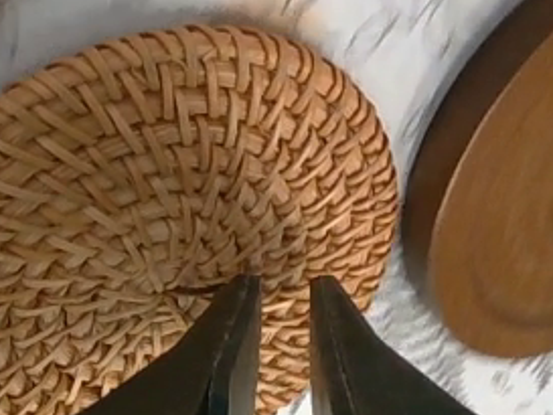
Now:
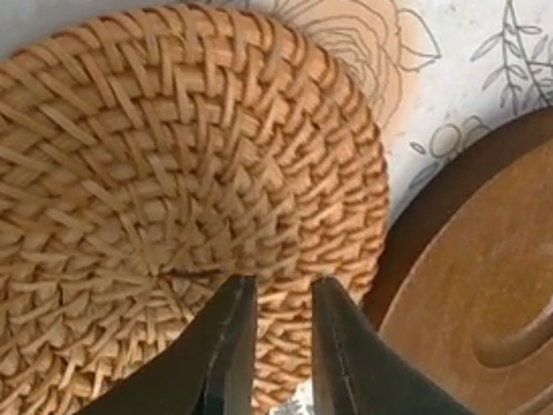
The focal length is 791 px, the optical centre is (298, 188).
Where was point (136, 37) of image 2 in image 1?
moved
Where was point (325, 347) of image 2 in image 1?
on the gripper
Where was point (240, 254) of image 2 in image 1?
moved
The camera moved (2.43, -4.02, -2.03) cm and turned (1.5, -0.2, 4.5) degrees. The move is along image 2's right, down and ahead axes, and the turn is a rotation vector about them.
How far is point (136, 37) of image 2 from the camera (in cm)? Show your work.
In image 1: it moved, so can't triangulate
Estimated depth ≈ 11.8 cm
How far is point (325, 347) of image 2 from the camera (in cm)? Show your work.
In image 1: it moves with the camera, so can't triangulate
Estimated depth ≈ 10.8 cm
